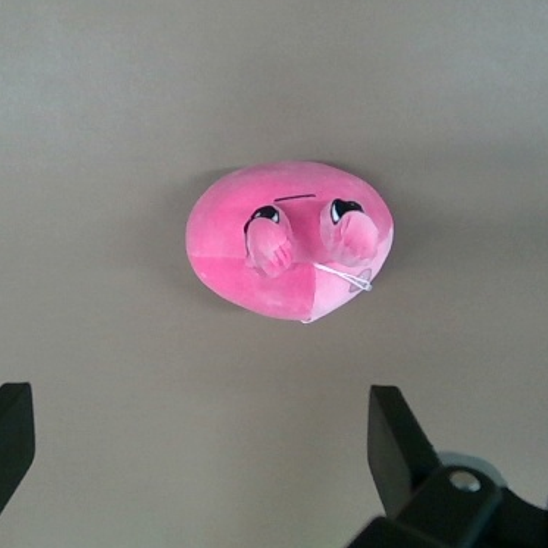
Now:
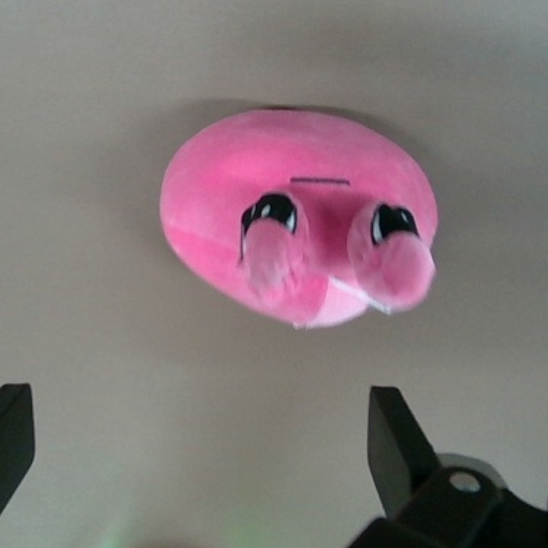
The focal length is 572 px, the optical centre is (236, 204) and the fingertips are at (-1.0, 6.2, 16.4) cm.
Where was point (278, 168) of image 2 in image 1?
[264, 195]
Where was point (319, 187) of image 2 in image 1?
[294, 201]
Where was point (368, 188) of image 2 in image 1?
[328, 197]
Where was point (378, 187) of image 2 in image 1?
[336, 195]
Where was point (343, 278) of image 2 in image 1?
[324, 262]
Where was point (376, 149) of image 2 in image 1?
[333, 173]
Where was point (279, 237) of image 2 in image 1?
[268, 225]
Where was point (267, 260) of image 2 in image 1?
[262, 241]
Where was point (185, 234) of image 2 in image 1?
[207, 259]
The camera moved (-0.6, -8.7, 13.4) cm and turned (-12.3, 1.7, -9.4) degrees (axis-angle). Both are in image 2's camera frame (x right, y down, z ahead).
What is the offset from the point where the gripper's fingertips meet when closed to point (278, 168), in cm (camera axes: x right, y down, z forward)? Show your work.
In image 1: (264, 195)
Lens distortion: small
Without the rotation = (264, 195) rotated by (12.3, -1.7, 9.4) degrees = (259, 74)
Disparity in y = 74 - 168 = -94 px
Pixels from centre = 74 - 204 = -130 px
Depth = (focal length * move down - pixels from centre * move ahead) / disparity = (572 * (-8.7) - (-130) * 13.4) / (-94) = (-4976.4 - (-1742)) / (-94) = -3234.4 / (-94) = 34.4 cm
Right of the camera = (x - centre x) * depth / focal length = (278 - 236) * 34.4 / 572 = 2.5 cm
Down from the camera = (y - centre y) * depth / focal length = (168 - 204) * 34.4 / 572 = -2.2 cm
From the fingertips = (right, down, depth) - fingertips = (2.5, -2.2, 34.4) - (-1.0, 6.2, 16.4) = (3.5, -8.4, 18.0) cm
Would closing now pinch that exact spot? no
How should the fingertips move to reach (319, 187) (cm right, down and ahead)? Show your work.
In image 1: (294, 201)
Lens distortion: small
Without the rotation = (294, 201) rotated by (12.3, -1.7, 9.4) degrees = (288, 85)
Disparity in y = 85 - 187 = -102 px
Pixels from centre = 85 - 204 = -119 px
Depth = (focal length * move down - pixels from centre * move ahead) / disparity = (572 * (-8.7) - (-119) * 13.4) / (-102) = (-4976.4 - (-1594.6)) / (-102) = -3381.8 / (-102) = 33.2 cm
Right of the camera = (x - centre x) * depth / focal length = (319 - 236) * 33.2 / 572 = 4.8 cm
Down from the camera = (y - centre y) * depth / focal length = (187 - 204) * 33.2 / 572 = -1.0 cm
From the fingertips = (right, down, depth) - fingertips = (4.8, -1.0, 33.2) - (-1.0, 6.2, 16.4) = (5.8, -7.2, 16.8) cm
Would closing now pinch that exact spot? no
